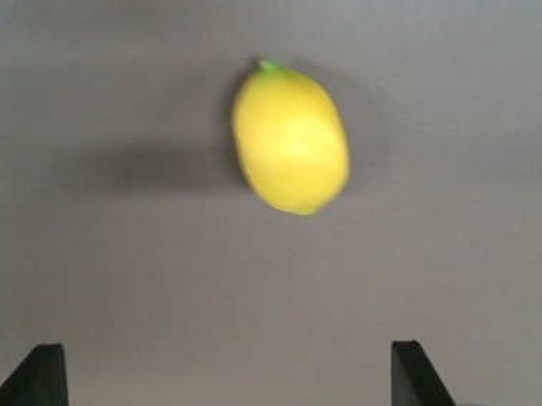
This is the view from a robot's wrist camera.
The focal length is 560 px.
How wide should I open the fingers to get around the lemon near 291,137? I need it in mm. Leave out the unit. 62
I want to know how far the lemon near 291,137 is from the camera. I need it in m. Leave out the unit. 0.298
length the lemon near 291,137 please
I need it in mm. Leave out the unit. 94
